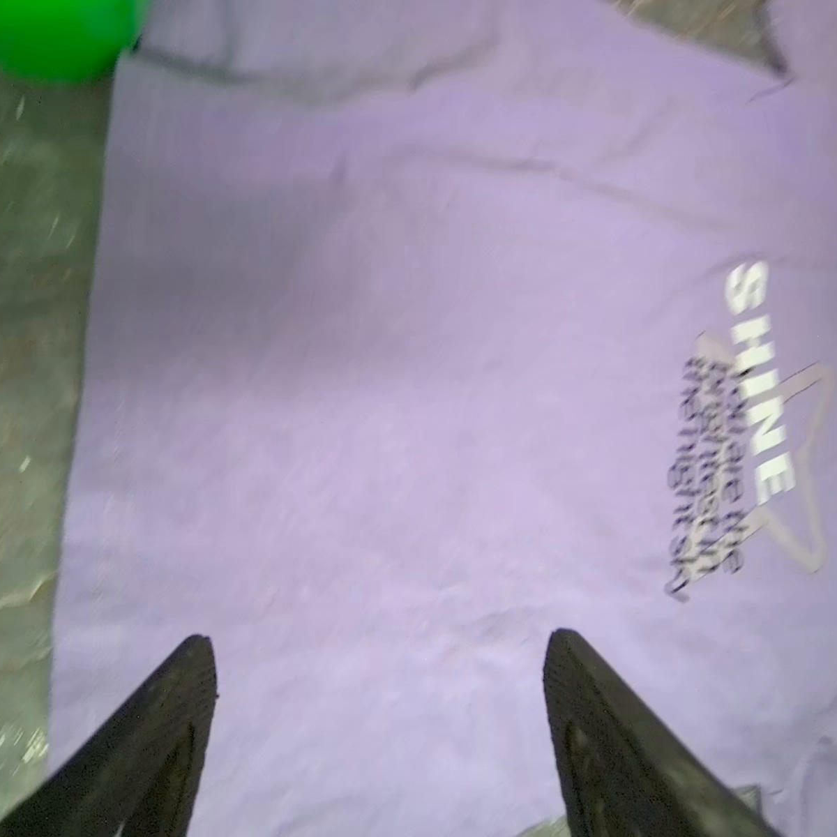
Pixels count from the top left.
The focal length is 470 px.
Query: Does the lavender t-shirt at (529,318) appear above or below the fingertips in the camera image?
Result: Above
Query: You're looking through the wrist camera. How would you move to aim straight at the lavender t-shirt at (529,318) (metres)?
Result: Right by 0.078 m and up by 0.015 m
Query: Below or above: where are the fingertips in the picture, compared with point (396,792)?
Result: Above
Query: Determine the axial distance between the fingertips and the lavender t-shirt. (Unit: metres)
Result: Around 0.171 m
